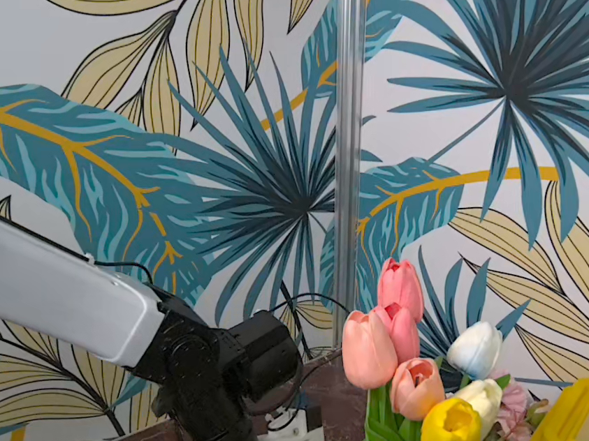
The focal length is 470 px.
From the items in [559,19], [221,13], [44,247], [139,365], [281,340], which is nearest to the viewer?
[44,247]

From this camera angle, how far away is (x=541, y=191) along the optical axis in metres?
0.601

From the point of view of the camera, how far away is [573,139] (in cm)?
56.4

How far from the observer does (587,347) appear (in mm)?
565

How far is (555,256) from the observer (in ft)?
1.947

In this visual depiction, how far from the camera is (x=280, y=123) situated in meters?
0.818

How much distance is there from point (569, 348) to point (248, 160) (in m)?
0.549

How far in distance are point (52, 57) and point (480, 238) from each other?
603mm

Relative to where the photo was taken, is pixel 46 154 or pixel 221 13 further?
pixel 221 13

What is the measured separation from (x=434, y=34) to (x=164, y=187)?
45.0cm

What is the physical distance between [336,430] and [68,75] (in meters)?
0.575

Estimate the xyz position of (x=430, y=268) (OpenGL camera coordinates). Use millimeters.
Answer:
(232, -78, -774)

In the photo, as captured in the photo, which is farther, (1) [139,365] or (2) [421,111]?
(2) [421,111]

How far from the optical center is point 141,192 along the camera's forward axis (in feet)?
2.342

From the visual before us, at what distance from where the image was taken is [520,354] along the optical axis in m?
0.645

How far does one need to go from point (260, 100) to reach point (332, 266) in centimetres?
33.3

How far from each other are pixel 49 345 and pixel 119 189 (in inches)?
8.93

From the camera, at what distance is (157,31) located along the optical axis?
0.685 m

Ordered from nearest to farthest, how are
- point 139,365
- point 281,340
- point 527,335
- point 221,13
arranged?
point 139,365, point 281,340, point 527,335, point 221,13

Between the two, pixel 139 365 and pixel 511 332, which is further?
pixel 511 332

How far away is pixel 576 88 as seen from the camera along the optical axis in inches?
21.95

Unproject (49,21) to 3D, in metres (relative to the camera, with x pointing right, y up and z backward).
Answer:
(-0.280, 0.211, -0.618)

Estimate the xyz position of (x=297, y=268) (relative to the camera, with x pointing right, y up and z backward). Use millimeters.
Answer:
(9, -90, -902)
